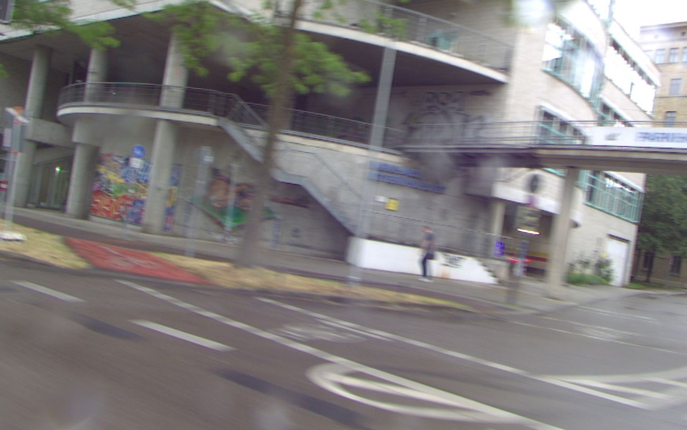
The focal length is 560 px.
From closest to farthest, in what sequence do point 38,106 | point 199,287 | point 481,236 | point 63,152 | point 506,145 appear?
point 199,287
point 506,145
point 481,236
point 38,106
point 63,152

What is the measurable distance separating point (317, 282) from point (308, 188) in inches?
364

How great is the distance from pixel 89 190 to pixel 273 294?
20.6m

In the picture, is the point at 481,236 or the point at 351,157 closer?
the point at 351,157

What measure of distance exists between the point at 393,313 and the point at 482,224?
568 inches

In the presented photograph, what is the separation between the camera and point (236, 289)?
11806 mm

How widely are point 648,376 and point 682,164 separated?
38.3ft

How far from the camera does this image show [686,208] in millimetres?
45930

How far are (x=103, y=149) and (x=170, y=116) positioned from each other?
6750 millimetres

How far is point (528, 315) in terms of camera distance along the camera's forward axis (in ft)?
46.6

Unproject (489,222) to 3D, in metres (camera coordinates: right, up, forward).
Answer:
(6.57, -0.34, 24.46)

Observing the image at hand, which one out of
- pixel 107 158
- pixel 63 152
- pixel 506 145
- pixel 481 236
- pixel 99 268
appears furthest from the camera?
pixel 63 152

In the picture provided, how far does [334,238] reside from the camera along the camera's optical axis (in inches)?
923

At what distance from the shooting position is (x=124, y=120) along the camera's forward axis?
84.1ft

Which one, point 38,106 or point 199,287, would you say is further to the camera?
point 38,106

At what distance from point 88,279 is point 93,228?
12987 mm

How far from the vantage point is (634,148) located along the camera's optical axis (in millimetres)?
17449

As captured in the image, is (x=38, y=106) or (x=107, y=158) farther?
(x=38, y=106)

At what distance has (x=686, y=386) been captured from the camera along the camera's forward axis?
759cm

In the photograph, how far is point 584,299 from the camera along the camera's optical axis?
2206cm

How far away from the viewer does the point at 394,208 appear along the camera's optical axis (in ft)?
77.8

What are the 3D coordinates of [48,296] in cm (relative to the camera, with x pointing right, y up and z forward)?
(-427, -115, 853)

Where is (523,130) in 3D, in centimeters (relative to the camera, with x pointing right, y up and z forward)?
(802, 363, 2439)
